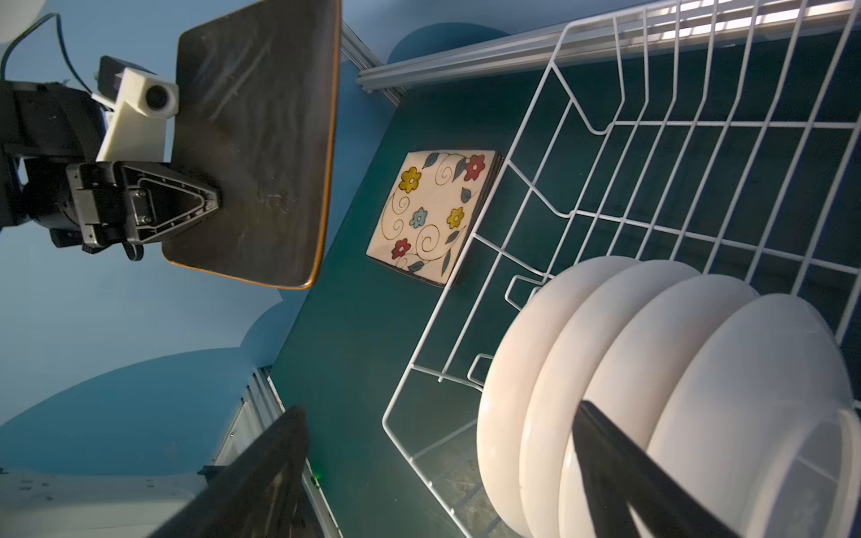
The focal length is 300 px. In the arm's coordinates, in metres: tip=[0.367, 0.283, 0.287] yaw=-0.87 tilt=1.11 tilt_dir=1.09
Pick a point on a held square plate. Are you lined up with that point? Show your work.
Held square plate: at (265, 139)
Going straight down, the gripper lands at: (534, 420)
Error right in the image: about -0.137 m
Error up in the image: about 0.179 m
Image right, in the arm's axes = (cos(yaw), sin(yaw)) = (cos(-0.87), sin(-0.87)) = (0.645, -0.764)
Image up, in the arm's axes = (-sin(yaw), cos(yaw)) = (0.764, 0.645)
Move = error right * image right + error up * image up = -0.137 * (0.645, -0.764) + 0.179 * (0.764, 0.645) = (0.048, 0.220) m
Target = tip + move = (0.367, 0.283) + (0.048, 0.220) = (0.415, 0.503) m
Distance to move = sqrt(0.048^2 + 0.220^2) = 0.225 m
Lined up (within 0.02 m)? 0.225 >= 0.02, so no
